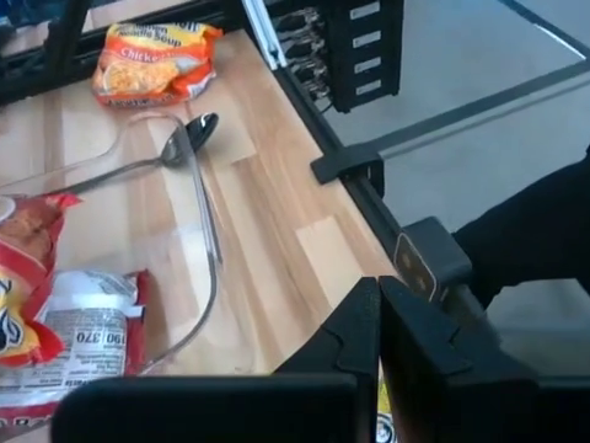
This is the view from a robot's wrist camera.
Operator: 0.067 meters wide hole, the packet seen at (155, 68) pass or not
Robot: No
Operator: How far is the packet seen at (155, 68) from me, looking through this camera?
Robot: Roughly 0.417 meters
